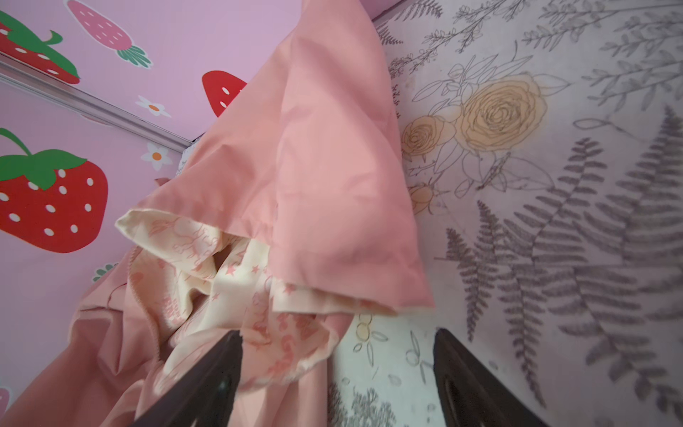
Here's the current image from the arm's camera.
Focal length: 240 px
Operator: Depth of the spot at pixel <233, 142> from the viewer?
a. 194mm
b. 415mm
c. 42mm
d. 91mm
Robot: a.
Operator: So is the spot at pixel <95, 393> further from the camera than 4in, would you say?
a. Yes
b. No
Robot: a.
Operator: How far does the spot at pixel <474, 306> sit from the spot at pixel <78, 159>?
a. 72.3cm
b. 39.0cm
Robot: a.
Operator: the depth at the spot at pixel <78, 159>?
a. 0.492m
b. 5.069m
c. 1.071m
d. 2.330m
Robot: a.
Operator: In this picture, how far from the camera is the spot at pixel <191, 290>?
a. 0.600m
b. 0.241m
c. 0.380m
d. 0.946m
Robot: b.
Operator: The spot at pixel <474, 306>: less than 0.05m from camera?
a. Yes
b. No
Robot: b.
